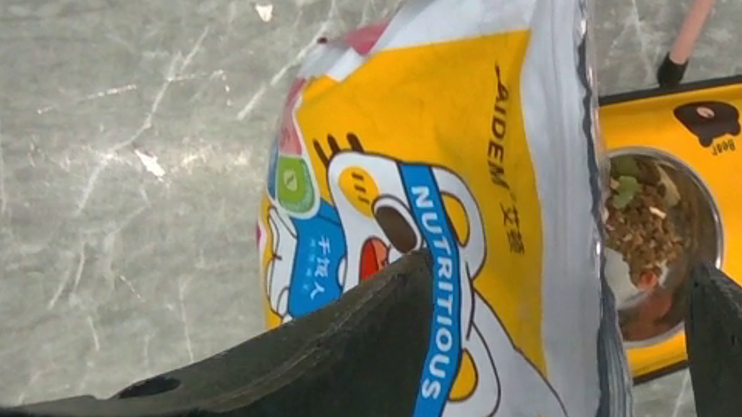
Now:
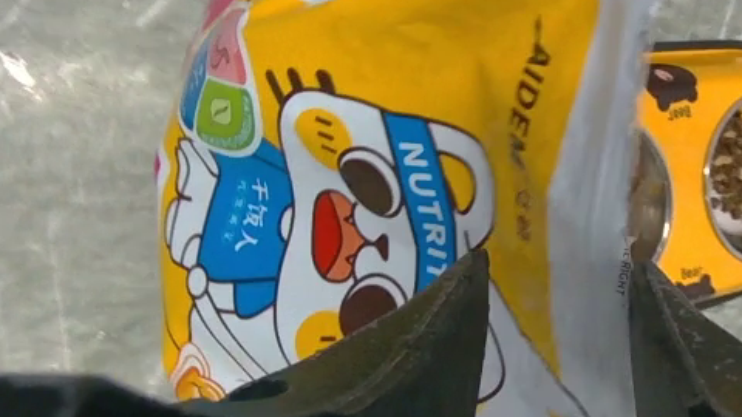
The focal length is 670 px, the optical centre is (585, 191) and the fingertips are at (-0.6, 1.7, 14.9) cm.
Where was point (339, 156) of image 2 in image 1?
[372, 205]
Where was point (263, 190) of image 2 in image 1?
[326, 245]
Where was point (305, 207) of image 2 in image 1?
[354, 255]
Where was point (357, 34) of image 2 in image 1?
[370, 100]
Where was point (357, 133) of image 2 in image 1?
[381, 183]
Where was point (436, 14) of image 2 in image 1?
[422, 73]
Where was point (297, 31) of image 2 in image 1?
[329, 104]
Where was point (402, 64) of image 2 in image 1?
[405, 119]
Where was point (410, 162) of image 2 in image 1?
[421, 204]
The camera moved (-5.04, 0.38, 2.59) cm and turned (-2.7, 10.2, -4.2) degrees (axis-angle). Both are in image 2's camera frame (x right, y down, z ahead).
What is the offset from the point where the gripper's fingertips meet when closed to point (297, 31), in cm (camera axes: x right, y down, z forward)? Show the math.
Match in image 1: (329, 104)
Lens distortion: small
Corrected for the turn = (329, 104) rotated by (2.7, -10.2, 4.2) degrees = (187, 37)
Parallax in x = 187 − 297 = -110 px
Pixels from centre = 187 − 585 = -398 px
Depth = (focal length × move right − pixels from centre × move ahead) / parallax = (670 × (-5.04) − (-398) × 2.59) / (-110) = (-3376.8 − (-1030.82)) / (-110) = -2345.98 / (-110) = 21.3 cm
Right of the camera = (x − centre x) × depth / focal length = (297 − 585) × 21.3 / 670 = -9.2 cm
Down from the camera = (y − centre y) × depth / focal length = (31 − 191) × 21.3 / 670 = -5.1 cm
Offset = (right, down, depth) − fingertips = (-9.2, -5.1, 21.3) − (-0.6, 1.7, 14.9) = (-8.6, -6.8, 6.4) cm
Would the fingertips close on that exact spot? no
